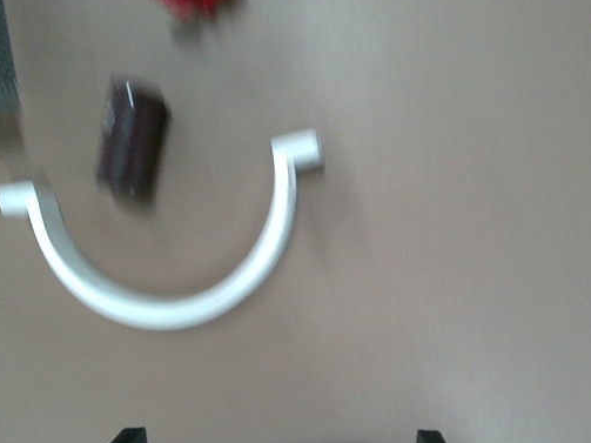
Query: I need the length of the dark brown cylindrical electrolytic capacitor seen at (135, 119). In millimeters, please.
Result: 66 millimeters
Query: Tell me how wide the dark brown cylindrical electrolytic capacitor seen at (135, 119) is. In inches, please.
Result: 1.3 inches
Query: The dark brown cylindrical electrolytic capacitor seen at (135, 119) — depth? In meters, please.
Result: 0.260 meters
